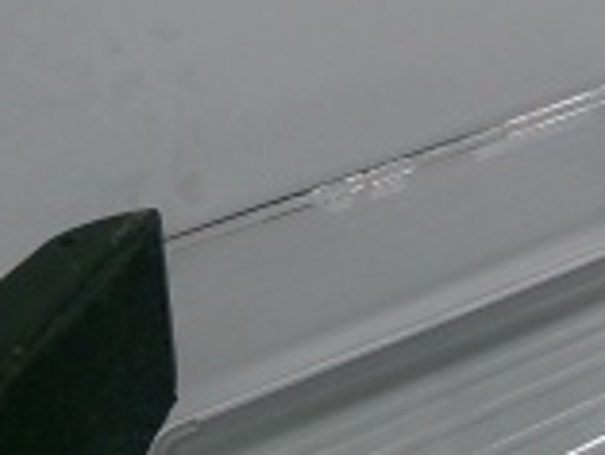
Would you say the spot at (583, 306) sits under 100 mm away from the camera? Reply YES or NO.

NO.

The spot at (102, 206) is how far from the spot at (499, 341)? Reply in plain English.

Around 128 mm, point to point.

How far back from the lens is the spot at (368, 9)? Reply in plain English.

I'd say 300 mm.

Of the spot at (499, 341) and the spot at (448, 67), which sits deeper in the scene? Reply in plain English.

That's the spot at (448, 67).

